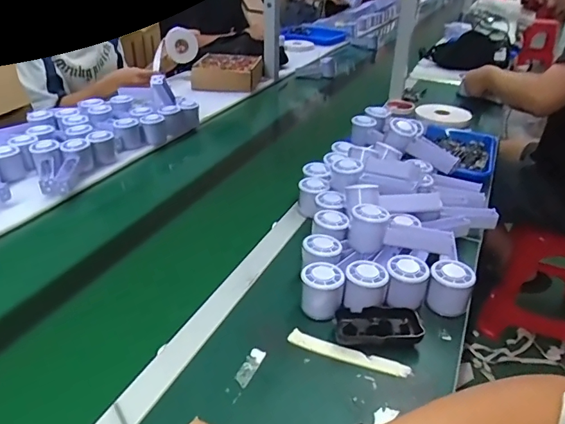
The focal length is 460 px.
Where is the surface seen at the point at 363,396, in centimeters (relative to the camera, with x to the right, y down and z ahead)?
(9.1, 20.9, 51.6)

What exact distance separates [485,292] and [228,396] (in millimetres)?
1328

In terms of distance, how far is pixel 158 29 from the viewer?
2.00 meters

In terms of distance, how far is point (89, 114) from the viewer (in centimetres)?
108.5

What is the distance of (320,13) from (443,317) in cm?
180.1

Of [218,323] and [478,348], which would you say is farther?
[478,348]

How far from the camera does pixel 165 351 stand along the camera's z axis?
1.850 ft

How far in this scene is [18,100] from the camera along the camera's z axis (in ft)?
5.46

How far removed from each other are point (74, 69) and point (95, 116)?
0.36 m

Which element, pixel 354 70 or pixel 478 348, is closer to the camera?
pixel 478 348

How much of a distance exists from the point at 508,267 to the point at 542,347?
324mm

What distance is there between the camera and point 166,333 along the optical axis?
24.99 inches

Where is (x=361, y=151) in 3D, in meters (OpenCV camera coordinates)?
(0.143, -0.110, 0.831)

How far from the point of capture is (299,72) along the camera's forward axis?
1527 mm

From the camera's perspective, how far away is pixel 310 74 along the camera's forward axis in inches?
60.40

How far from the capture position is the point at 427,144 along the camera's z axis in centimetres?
88.8

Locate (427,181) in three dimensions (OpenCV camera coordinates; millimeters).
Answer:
(262, -55, 827)

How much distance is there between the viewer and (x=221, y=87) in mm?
1375

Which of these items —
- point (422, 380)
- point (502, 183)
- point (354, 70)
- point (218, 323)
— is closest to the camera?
point (422, 380)

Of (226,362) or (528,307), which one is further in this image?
(528,307)

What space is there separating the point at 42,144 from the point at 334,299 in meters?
0.68

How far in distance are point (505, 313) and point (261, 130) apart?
40.75 inches

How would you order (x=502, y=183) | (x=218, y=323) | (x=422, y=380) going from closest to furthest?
(x=422, y=380)
(x=218, y=323)
(x=502, y=183)
